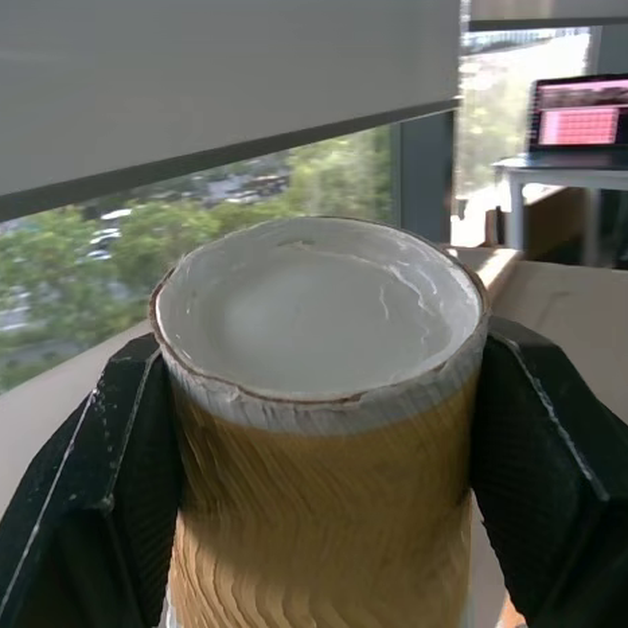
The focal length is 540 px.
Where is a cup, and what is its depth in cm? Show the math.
Location: (323, 339)
Endpoints: (176, 422), (469, 422)
Apparent size = 469 - 176 = 293 px
Physical size ≈ 4.3 cm
Distance from the camera = focal length × physical size / apparent size = 540 × 4.3 / 293 = 7.9 cm
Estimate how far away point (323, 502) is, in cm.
6.9
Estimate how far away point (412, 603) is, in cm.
8.1
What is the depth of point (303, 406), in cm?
6.4
